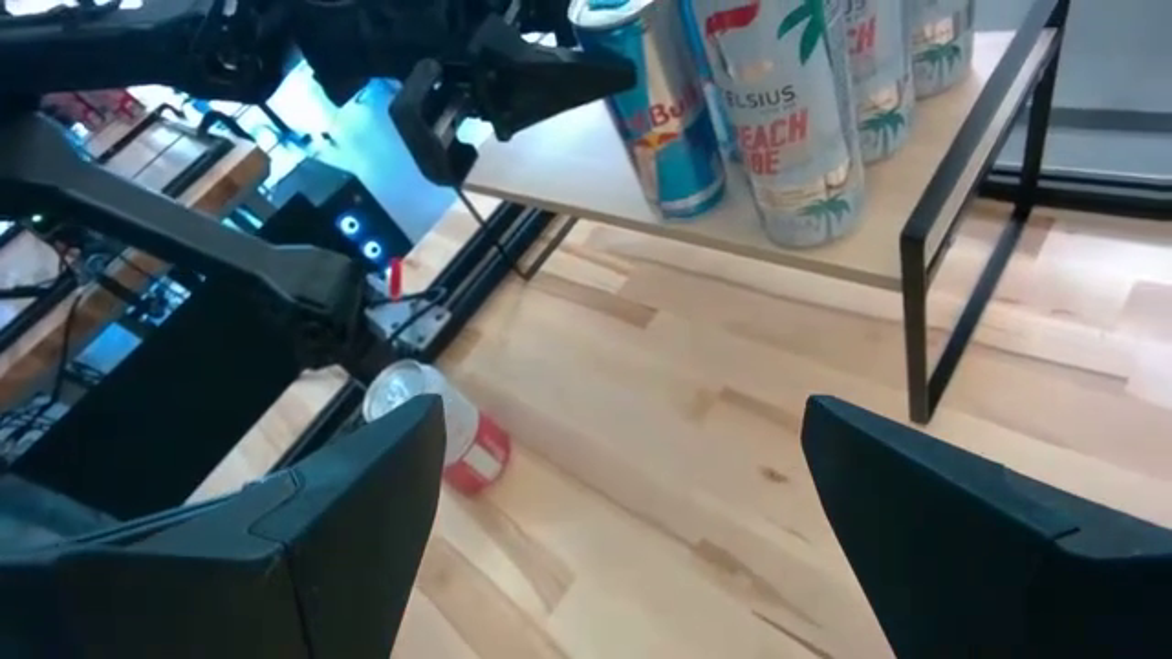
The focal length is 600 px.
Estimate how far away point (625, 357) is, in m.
0.529
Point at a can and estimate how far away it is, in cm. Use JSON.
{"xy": [632, 28], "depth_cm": 28.0}
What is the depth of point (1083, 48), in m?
1.616
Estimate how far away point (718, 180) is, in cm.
36.0
